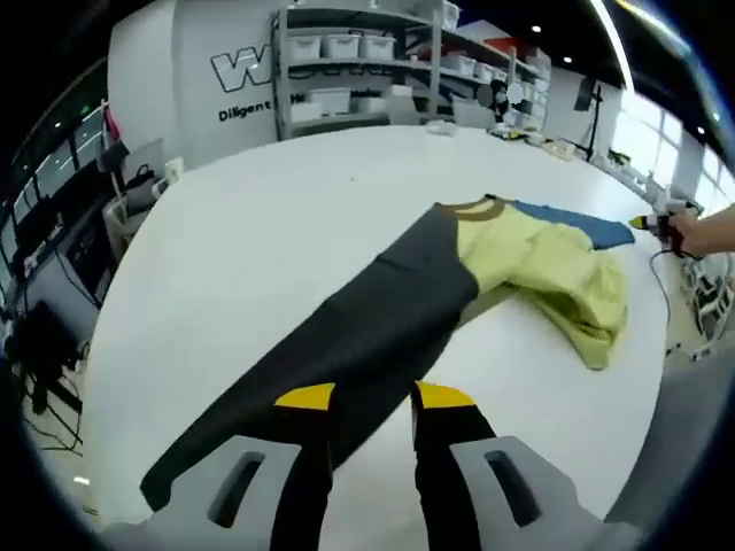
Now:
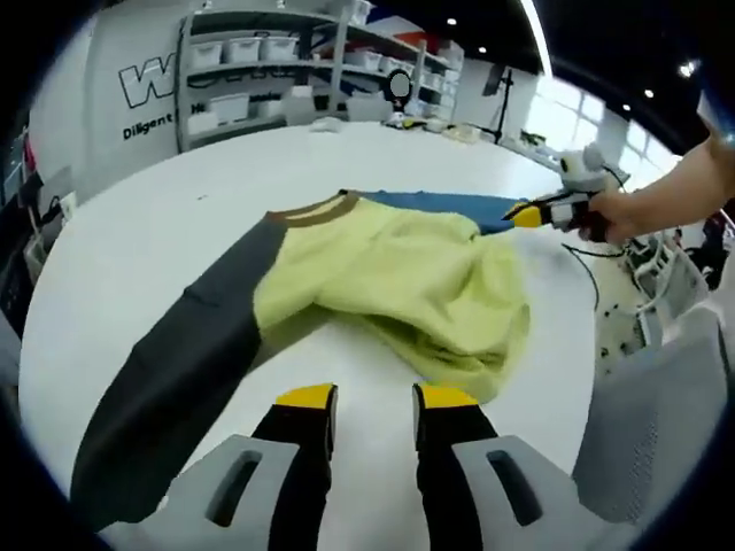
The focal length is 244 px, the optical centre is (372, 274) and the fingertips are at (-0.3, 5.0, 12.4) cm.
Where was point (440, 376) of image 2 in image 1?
[582, 342]
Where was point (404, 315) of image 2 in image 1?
[572, 295]
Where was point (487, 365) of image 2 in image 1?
[608, 339]
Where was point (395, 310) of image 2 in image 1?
[570, 290]
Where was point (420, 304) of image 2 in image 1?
[580, 289]
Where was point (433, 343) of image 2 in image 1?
[580, 319]
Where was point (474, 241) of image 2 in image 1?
[592, 253]
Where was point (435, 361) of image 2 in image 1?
[580, 331]
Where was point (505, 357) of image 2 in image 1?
[615, 338]
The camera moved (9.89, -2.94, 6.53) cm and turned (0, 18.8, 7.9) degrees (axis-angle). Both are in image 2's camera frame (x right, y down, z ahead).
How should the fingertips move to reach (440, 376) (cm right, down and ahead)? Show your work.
Match in image 1: (582, 342)
Lens distortion: large, but it mostly cancels out here
With the camera's turn undone = (582, 342) rotated by (0, -18.8, -7.9) degrees = (476, 310)
Shift in y = 310 - 376 = -66 px
Pixels from centre = 310 - 274 = 36 px
Depth = (focal length × move down - pixels from centre × move ahead) / shift = (244 × (-2.94) - 36 × 6.53) / (-66) = (-717.36 - 235.08) / (-66) = -952.44 / (-66) = 14.4 cm
Right of the camera ≈ 4.4 cm
Down from the camera ≈ 6.6 cm
From the fingertips = (right, down, depth) - fingertips = (4.4, 6.6, 14.4) - (-0.3, 5.0, 12.4) = (4.7, 1.6, 2.0) cm
If I closed now, would that point be between the fingertips? no
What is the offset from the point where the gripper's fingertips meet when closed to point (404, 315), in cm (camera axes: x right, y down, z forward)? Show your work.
Match in image 1: (572, 295)
Lens distortion: too large to triangulate
Depth by eye ≈ 15.1 cm
Right of the camera = (x - centre x) × depth / focal length = (404 - 372) × 15.1 / 244 = 2.0 cm
Down from the camera = (y - centre y) × depth / focal length = (315 - 274) × 15.1 / 244 = 2.5 cm
From the fingertips = (right, down, depth) - fingertips = (2.0, 2.5, 15.1) - (-0.3, 5.0, 12.4) = (2.3, -2.5, 2.7) cm
If I closed now, would that point be between the fingertips? no
